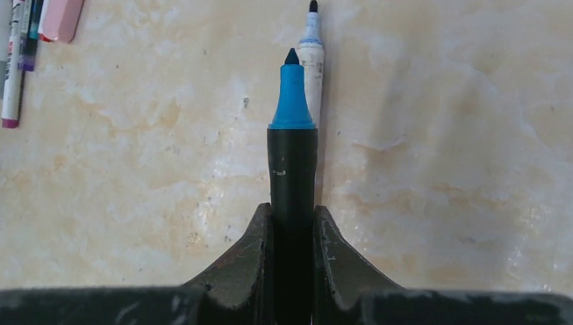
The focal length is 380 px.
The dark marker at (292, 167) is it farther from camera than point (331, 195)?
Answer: no
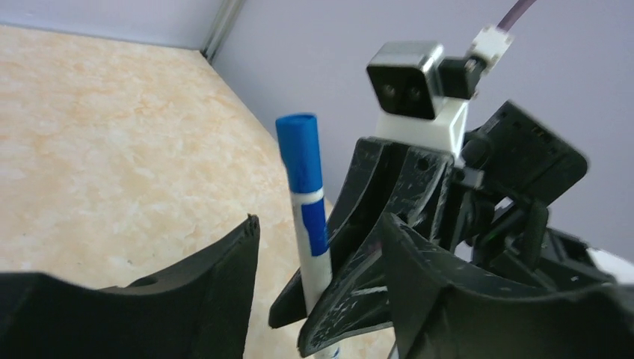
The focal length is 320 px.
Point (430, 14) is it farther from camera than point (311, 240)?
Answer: yes
